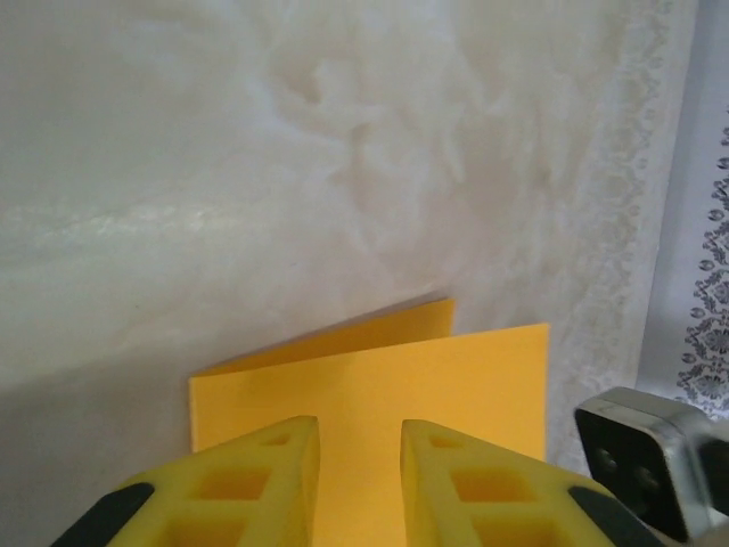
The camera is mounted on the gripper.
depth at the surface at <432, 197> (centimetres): 14.1
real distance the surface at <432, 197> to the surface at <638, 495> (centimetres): 13.5
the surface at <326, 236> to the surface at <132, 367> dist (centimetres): 5.2
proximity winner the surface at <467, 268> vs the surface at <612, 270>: surface at <467, 268>
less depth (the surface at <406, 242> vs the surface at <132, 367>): surface at <132, 367>
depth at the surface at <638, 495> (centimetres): 16.4
